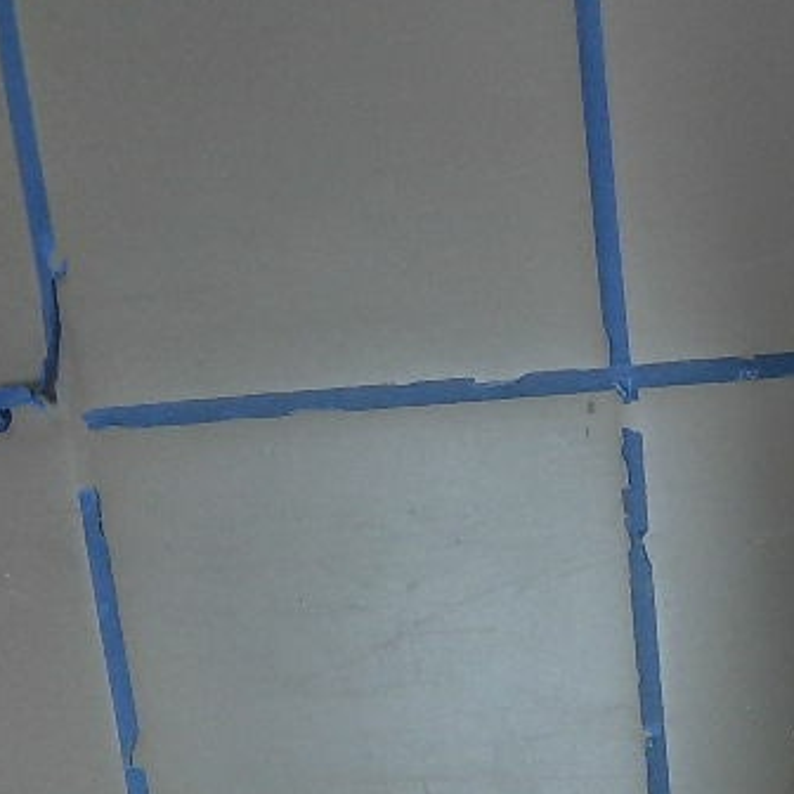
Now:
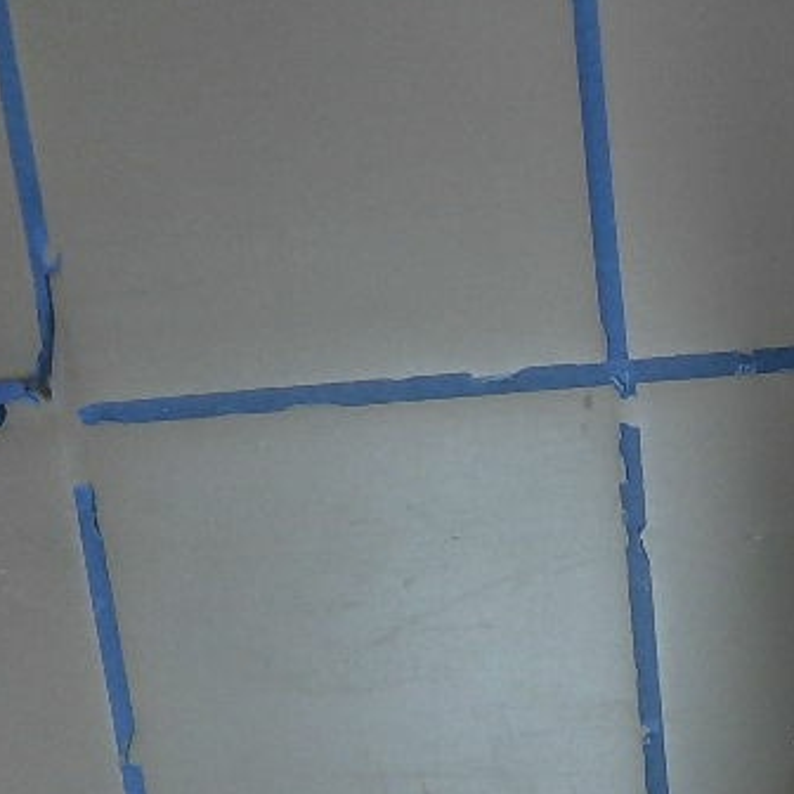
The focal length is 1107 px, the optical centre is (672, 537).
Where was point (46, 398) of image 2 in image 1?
[51, 402]
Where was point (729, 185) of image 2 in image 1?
[731, 192]
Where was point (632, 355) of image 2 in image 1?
[634, 360]
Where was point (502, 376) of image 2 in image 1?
[505, 381]
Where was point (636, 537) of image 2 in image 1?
[638, 542]
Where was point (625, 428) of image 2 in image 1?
[627, 433]
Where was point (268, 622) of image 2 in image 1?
[271, 626]
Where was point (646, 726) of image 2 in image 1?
[648, 730]
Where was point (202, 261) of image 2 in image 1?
[207, 266]
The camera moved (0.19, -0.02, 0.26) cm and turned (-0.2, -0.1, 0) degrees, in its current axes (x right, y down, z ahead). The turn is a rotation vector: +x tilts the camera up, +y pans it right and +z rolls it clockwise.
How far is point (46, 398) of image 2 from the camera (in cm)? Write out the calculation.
Match in image 1: (51, 402)
Lens distortion: small
Corrected for the turn = (51, 402) rotated by (0.2, 0.1, 0) degrees = (53, 398)
Shift in x = 53 - 46 = 7 px, too small to triangulate
Depth by eye ≈ 47.8 cm
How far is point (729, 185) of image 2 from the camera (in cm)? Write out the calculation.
Match in image 1: (731, 192)
Lens distortion: small
Corrected for the turn = (731, 192) rotated by (0.2, 0.1, 0) degrees = (733, 188)
Shift in x = 733 - 729 = 4 px, too small to triangulate
Depth by eye ≈ 44.6 cm
